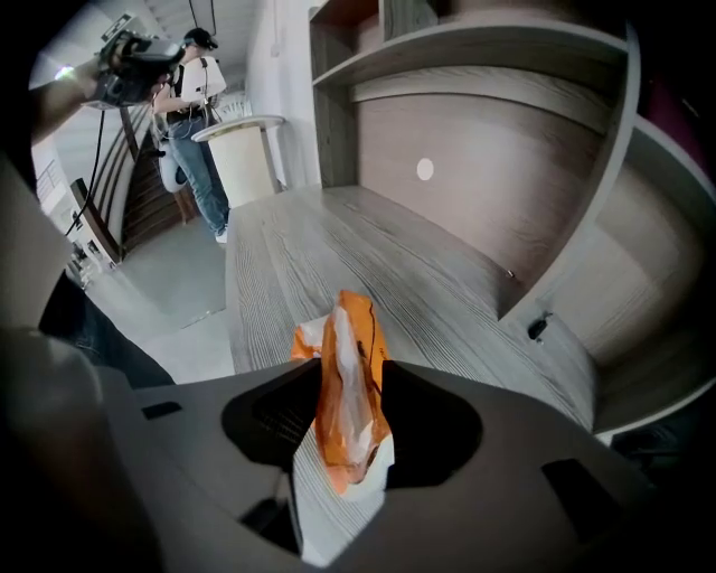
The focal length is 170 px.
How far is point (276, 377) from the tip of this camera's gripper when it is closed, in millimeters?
52

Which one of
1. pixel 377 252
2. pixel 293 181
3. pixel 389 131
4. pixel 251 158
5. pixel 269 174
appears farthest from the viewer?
pixel 293 181

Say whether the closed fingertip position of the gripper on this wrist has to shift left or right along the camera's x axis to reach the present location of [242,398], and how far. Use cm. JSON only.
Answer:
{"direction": "left", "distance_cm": 3.1}

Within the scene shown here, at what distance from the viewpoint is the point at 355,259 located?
0.286 metres

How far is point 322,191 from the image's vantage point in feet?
1.717

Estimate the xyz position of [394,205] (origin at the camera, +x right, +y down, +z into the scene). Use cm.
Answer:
(11.2, -21.3, 44.3)

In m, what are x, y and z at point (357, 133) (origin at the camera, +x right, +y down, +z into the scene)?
(0.010, -0.485, 0.449)

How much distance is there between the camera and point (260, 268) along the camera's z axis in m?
0.276

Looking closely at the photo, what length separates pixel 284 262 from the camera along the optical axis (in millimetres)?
284

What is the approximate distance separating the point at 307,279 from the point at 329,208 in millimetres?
257

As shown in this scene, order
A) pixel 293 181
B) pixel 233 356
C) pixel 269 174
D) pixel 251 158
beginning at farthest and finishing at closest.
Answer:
pixel 293 181
pixel 269 174
pixel 251 158
pixel 233 356

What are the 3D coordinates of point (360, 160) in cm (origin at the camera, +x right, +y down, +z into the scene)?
(2.2, -41.2, 50.3)

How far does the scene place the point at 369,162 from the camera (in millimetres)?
474

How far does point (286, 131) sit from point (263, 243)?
4.335 feet

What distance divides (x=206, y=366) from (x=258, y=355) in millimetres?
703

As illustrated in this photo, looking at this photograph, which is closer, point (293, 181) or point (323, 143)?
point (323, 143)

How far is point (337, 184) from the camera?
561mm

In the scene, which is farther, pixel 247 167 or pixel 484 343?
pixel 247 167

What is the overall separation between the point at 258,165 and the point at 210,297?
0.801 m

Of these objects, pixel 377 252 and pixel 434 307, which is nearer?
pixel 434 307

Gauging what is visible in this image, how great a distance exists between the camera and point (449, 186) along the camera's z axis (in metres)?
0.301

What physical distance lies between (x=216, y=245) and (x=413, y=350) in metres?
1.569

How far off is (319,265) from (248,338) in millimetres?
152

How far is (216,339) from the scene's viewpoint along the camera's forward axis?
63.1cm

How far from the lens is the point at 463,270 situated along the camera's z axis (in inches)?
10.41

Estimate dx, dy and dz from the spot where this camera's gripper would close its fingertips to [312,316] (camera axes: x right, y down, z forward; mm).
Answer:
(-47, -8, 106)

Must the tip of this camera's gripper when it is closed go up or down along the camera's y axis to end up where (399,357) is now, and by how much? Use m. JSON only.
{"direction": "down", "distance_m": 0.032}
